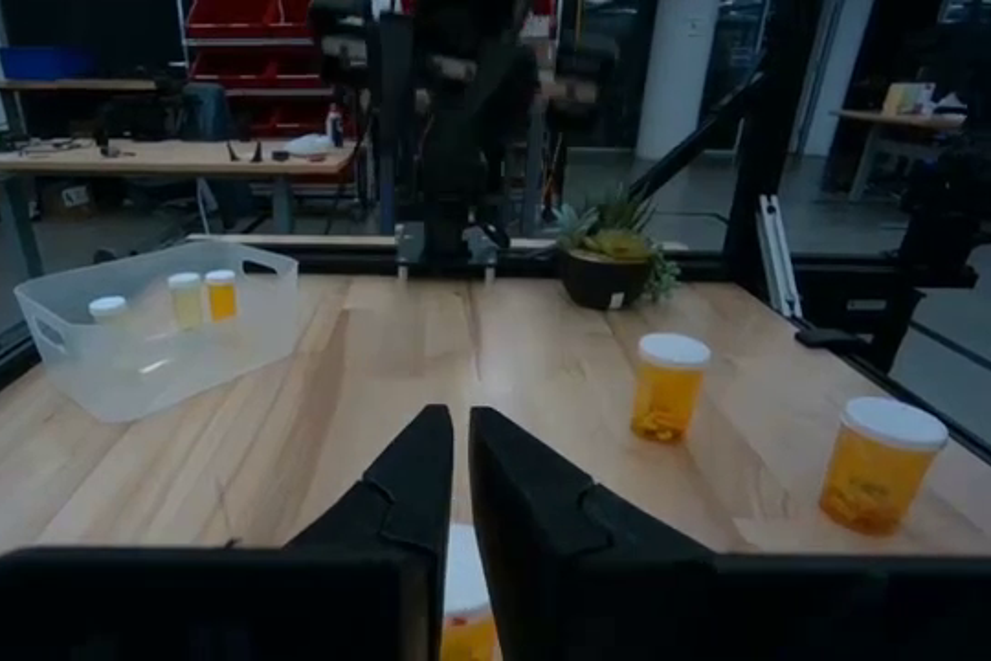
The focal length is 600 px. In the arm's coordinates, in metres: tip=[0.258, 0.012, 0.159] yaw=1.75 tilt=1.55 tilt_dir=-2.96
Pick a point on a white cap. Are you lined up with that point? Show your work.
White cap: at (889, 421)
Going straight down, the gripper lands: below the image
Offset right in the image ~ 0.251 m
Offset up in the image ~ 0.190 m
Image right, in the arm's axes = (cos(yaw), sin(yaw)) = (cos(1.75), sin(1.75)) = (-0.178, 0.984)
Image up, in the arm's axes = (-sin(yaw), cos(yaw)) = (-0.984, -0.178)
Move = offset right * image right + offset up * image up = 0.251 * (-0.178, 0.984) + 0.190 * (-0.984, -0.178) = (-0.232, 0.213) m
Goal = tip + move = (0.258, 0.012) + (-0.232, 0.213) = (0.026, 0.225) m
Length of the move = sqrt((-0.232)**2 + 0.213**2) = 0.315 m
Lined up (within 0.02 m)? 0.315 >= 0.02, so no
